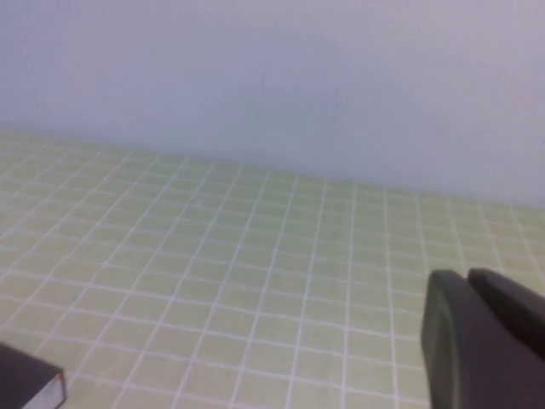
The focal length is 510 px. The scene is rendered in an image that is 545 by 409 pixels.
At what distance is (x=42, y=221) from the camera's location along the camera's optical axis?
0.685 meters

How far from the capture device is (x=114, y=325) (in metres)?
0.526

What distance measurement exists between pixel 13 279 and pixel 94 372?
0.588 feet

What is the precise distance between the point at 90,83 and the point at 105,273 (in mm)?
392

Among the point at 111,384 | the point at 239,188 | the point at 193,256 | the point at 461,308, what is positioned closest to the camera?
the point at 461,308

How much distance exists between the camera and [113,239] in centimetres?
66.1

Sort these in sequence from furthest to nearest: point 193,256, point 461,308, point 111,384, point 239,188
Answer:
1. point 239,188
2. point 193,256
3. point 111,384
4. point 461,308

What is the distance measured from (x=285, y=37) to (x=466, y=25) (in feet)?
0.809

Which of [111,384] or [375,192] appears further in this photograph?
[375,192]

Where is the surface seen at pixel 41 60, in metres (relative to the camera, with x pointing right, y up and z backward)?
(-0.374, 0.252, -0.848)

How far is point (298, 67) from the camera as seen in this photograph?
770 millimetres

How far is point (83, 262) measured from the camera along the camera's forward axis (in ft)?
2.014

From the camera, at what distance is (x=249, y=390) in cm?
46.7

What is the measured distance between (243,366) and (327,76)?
0.460 metres

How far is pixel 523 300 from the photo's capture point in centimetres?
9.1

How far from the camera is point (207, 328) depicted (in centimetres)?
53.1

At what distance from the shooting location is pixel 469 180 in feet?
2.641

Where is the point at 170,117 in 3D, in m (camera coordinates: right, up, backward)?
(-0.164, 0.162, -0.850)

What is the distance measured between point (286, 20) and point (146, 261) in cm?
39.4

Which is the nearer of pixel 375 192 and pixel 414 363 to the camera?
pixel 414 363

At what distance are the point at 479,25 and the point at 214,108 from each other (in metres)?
0.400

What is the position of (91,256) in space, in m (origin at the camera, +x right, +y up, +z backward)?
(-0.216, -0.050, -0.625)
